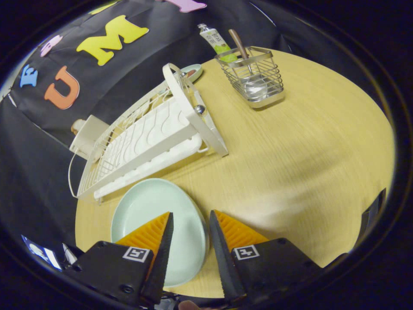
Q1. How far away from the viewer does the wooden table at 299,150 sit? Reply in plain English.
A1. I'd say 5.2 inches.

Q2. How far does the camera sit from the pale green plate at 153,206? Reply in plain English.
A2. About 7.3 inches.

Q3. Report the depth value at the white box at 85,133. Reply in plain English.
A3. The white box at 85,133 sits about 15.9 inches away.

